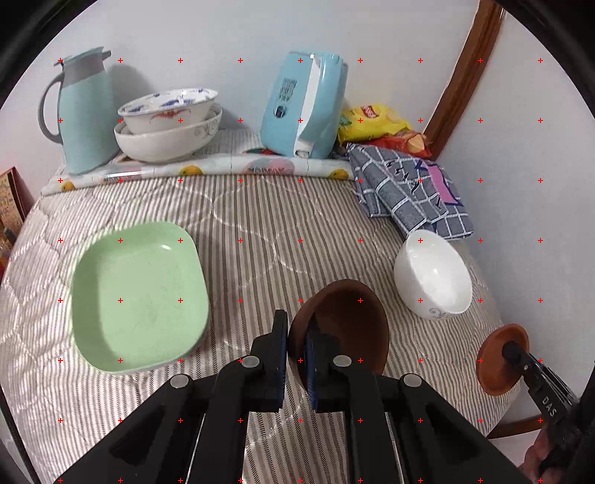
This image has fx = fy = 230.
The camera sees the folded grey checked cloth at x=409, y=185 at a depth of 14.5 inches.
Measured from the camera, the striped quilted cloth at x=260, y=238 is 11.0 inches away.
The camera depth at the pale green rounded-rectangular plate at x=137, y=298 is 7.4 inches.
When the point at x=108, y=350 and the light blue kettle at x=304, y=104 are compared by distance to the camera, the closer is the point at x=108, y=350.
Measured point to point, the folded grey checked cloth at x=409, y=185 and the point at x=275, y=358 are 15.8 inches apart.
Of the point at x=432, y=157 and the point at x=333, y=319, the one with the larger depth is the point at x=432, y=157.
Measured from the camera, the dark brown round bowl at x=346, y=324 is 5.0 inches away.
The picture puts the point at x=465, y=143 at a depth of 17.7 inches.
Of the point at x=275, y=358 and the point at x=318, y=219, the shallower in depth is the point at x=275, y=358.
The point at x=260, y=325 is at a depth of 8.6 inches.
